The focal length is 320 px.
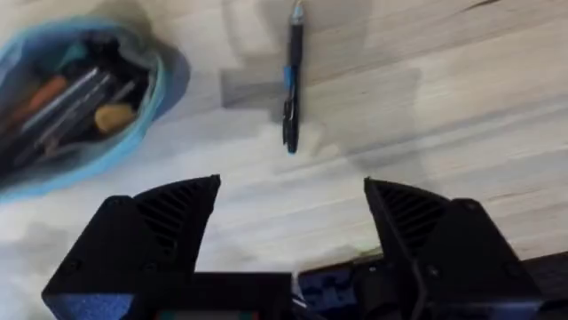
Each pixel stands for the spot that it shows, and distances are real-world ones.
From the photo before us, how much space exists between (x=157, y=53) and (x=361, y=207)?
28.0cm

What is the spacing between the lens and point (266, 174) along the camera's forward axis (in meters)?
0.37

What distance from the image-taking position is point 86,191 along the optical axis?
0.37m

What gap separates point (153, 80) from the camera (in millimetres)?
269

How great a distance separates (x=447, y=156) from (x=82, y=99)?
0.37m

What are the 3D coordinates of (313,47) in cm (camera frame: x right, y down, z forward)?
(2.4, -10.1, 30.6)

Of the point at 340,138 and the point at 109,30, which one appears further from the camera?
the point at 340,138

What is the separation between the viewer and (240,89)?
12.70 inches

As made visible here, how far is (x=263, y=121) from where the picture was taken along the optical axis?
340mm

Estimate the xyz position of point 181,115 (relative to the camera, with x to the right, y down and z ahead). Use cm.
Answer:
(-10.9, -4.1, 33.3)

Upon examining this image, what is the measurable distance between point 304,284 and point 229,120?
0.819 ft

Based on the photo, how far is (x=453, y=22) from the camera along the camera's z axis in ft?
0.98

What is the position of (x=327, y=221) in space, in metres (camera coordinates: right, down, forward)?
(0.050, 0.083, 0.404)

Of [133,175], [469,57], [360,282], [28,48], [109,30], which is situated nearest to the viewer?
[28,48]

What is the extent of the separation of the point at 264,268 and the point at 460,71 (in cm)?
33.0

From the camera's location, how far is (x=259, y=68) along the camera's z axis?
314 millimetres

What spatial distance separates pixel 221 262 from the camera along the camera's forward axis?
1.408 ft

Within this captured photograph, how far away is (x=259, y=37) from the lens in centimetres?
30.0

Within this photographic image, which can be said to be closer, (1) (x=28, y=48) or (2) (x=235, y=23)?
(1) (x=28, y=48)

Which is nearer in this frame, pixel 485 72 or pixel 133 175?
pixel 485 72

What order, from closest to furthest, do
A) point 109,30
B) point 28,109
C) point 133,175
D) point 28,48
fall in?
point 28,48 < point 109,30 < point 28,109 < point 133,175

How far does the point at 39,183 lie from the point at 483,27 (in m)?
0.41

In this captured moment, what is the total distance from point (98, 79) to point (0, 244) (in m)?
0.29
